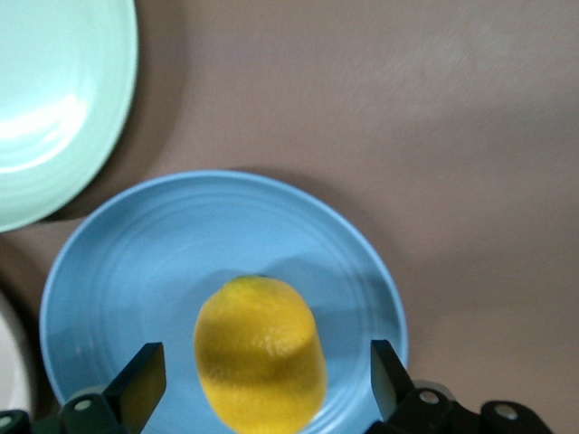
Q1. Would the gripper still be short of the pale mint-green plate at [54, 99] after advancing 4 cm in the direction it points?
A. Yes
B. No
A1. B

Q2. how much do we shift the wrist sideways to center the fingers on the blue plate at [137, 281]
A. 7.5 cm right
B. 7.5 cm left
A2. B

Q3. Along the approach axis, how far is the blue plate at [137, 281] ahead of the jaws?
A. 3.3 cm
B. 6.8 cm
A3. A

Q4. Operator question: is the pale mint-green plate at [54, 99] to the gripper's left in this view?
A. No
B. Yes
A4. B

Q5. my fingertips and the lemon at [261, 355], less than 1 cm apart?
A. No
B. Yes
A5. A

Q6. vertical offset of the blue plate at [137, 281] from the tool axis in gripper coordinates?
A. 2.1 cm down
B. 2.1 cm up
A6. B

